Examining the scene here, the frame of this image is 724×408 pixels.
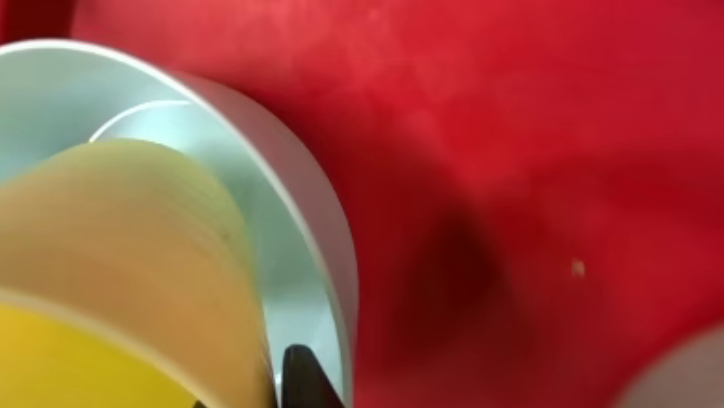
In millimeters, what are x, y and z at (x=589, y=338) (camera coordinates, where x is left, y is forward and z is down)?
(-50, 146, 29)

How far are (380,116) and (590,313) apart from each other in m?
0.064

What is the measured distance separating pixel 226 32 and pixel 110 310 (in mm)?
98

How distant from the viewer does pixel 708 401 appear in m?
0.131

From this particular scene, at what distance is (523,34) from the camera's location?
0.131m

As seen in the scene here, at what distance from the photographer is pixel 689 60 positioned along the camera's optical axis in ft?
0.411

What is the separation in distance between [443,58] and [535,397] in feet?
0.269

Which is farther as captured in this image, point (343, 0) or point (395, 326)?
point (395, 326)

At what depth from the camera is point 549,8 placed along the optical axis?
12.8cm

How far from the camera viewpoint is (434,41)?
0.444ft

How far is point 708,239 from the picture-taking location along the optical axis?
13.4 centimetres

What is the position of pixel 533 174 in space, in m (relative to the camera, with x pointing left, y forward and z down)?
(-0.037, 0.139, -0.007)

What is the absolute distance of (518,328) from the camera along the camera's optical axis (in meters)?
0.150

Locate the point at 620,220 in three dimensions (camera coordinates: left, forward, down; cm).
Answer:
(-5.4, 13.7, 0.3)

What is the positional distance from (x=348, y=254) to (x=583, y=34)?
0.070 metres

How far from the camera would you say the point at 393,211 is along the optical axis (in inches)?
5.88

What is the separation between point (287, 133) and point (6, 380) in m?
0.081

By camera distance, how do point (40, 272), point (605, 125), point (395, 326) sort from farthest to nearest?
1. point (395, 326)
2. point (605, 125)
3. point (40, 272)

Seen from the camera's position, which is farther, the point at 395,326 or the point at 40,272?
the point at 395,326

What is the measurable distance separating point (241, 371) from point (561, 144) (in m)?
0.089

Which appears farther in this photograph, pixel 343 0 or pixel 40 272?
pixel 343 0

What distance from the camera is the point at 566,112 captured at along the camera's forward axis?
5.25 inches

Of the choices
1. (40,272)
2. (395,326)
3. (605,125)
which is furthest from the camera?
(395,326)
